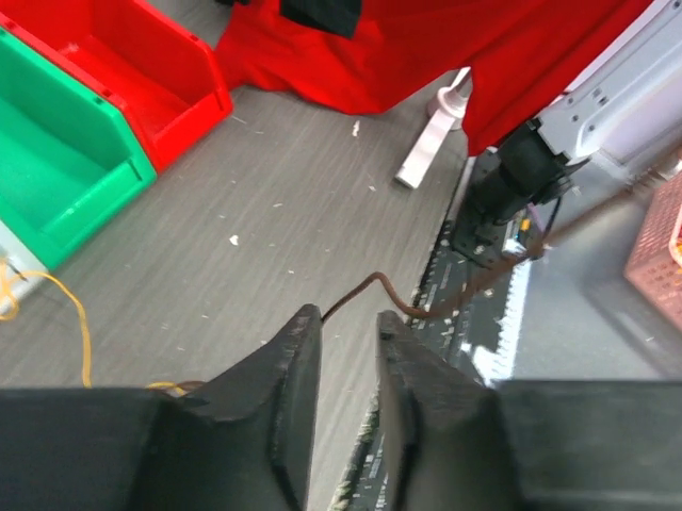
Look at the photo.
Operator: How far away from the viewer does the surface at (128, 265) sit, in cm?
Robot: The surface at (128, 265) sits about 39.9 centimeters away.
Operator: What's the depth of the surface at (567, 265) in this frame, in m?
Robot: 0.629 meters.
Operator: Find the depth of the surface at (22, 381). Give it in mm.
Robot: About 333 millimeters from the camera.
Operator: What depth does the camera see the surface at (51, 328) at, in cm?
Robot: About 35.5 centimeters.
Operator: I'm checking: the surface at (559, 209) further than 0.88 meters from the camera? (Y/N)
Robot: N
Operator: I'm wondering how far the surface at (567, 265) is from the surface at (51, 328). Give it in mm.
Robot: Roughly 603 millimeters.
